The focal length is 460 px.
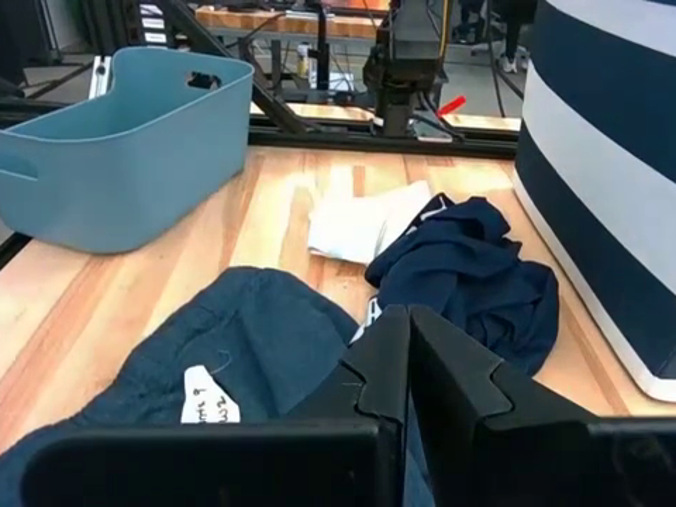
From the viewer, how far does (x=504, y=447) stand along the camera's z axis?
5.1 cm

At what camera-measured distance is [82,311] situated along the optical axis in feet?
1.21

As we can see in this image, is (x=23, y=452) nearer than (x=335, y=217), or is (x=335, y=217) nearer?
(x=23, y=452)

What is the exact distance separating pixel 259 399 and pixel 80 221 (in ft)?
0.75

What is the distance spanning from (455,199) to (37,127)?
44.1cm

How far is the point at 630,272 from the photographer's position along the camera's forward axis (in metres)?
0.31

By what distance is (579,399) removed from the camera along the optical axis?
0.31 metres

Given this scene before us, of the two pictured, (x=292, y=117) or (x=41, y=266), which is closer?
(x=41, y=266)

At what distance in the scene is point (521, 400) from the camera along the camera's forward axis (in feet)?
0.20

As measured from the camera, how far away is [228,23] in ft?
4.86

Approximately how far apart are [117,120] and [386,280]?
0.42 meters

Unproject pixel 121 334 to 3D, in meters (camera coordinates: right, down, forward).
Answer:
(-0.158, 0.060, 0.351)

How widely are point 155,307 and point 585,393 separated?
33.1 cm

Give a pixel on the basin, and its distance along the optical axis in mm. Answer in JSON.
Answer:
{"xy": [93, 141], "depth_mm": 344}

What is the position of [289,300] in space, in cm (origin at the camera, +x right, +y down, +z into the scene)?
(-3.6, 3.6, 35.5)

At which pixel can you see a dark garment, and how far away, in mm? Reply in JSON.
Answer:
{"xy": [230, 351], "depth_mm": 314}

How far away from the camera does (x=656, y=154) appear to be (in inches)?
10.57

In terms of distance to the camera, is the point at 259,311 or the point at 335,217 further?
the point at 335,217

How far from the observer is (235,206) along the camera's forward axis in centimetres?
50.7
